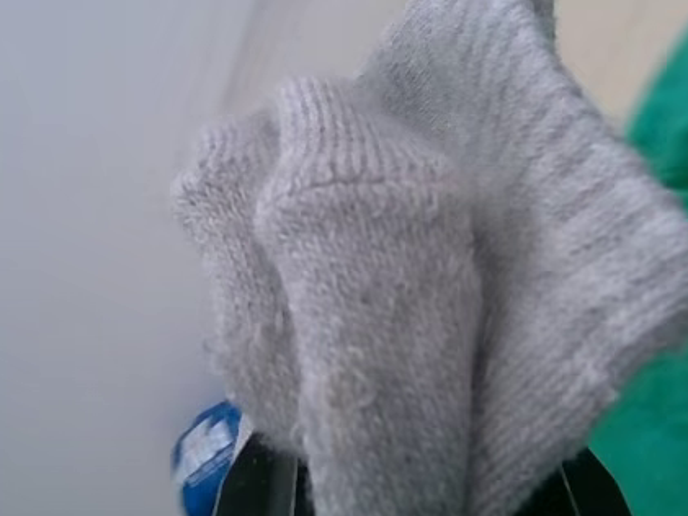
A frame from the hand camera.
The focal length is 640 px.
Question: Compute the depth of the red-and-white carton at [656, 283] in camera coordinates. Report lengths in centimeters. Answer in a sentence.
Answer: I can't spot any red-and-white carton.

